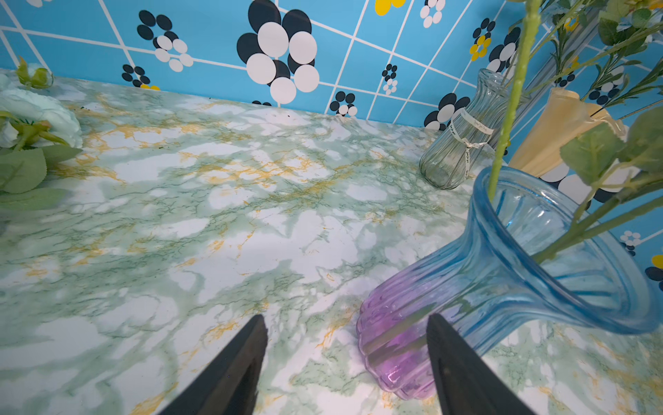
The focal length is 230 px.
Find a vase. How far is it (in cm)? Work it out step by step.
Location: (450, 156)
Endpoints: (451, 119), (486, 143)
Size in the image = √((486 - 451)² + (143 - 119)²) = 42 px
True size ≈ 8.0 cm
Depth = focal length × true size / size in the image = 230 × 8.0 / 42 = 43.8 cm
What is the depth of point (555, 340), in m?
0.358
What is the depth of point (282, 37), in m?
0.441
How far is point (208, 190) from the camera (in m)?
0.333
